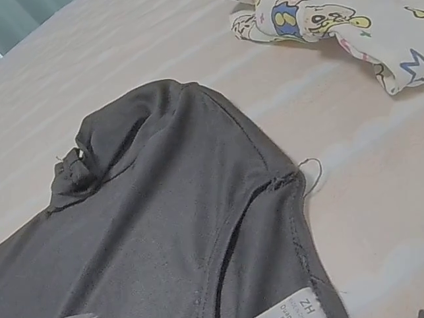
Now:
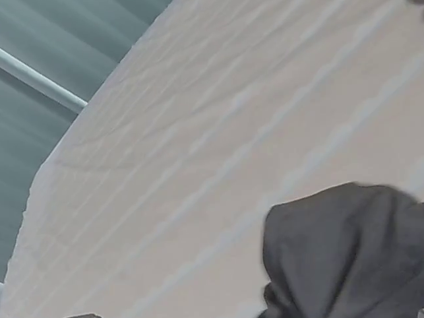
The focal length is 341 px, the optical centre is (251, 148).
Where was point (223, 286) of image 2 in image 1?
[41, 175]
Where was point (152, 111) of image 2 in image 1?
[47, 63]
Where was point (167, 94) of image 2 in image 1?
[62, 51]
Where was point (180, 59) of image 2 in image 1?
[83, 26]
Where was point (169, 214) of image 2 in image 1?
[28, 133]
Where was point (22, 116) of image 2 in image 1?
out of view
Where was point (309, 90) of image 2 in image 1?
[145, 52]
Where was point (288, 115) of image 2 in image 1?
[126, 67]
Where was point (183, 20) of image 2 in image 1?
out of view
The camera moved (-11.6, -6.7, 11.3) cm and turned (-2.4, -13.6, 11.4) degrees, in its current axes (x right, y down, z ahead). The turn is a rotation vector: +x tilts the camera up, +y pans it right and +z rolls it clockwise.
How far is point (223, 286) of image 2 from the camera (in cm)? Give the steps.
Same point in image 1: (41, 175)
Lens distortion: too large to triangulate
Depth ≈ 28.4 cm
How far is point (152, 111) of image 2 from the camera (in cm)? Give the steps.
Same point in image 1: (47, 63)
Lens distortion: too large to triangulate
Depth ≈ 60.6 cm
